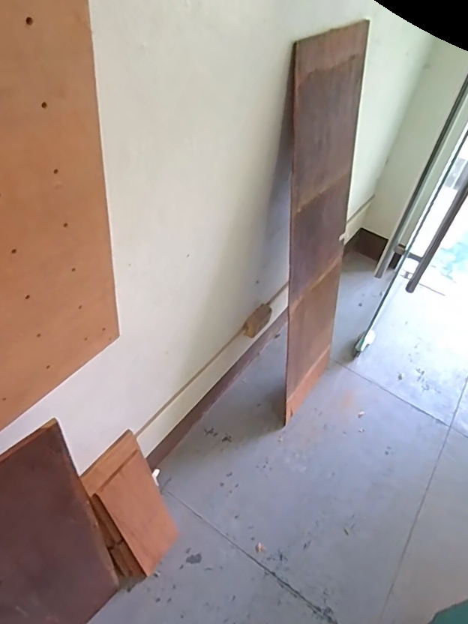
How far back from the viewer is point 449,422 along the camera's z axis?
6.004 ft

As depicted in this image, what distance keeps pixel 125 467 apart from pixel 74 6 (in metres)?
1.020

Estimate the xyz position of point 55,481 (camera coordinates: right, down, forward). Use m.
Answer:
(-0.313, 0.296, 0.759)

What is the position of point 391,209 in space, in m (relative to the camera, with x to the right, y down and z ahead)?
(0.846, -0.548, 2.324)

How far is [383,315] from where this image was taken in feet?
7.257

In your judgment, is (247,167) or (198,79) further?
(247,167)

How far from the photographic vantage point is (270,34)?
2.742ft

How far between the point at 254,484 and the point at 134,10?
1435 millimetres

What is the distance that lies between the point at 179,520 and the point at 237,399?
1.739ft

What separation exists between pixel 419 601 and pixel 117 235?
4.600 ft

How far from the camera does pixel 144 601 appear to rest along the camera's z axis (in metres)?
1.281

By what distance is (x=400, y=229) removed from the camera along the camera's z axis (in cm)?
165.1

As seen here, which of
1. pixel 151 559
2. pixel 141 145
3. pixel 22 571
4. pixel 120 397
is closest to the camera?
pixel 141 145

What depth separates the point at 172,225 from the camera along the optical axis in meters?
0.902

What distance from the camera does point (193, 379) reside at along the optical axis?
1.411 meters

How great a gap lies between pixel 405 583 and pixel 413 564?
6.7cm

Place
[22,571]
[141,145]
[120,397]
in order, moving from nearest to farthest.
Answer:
1. [141,145]
2. [22,571]
3. [120,397]

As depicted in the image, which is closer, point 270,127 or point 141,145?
point 141,145

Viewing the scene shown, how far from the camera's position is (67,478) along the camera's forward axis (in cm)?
78.1

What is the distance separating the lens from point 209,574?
4.396ft

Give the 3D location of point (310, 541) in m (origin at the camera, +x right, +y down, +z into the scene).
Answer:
(0.255, 0.760, 1.439)

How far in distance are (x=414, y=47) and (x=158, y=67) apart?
1.462 meters

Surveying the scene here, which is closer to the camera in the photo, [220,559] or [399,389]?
[220,559]
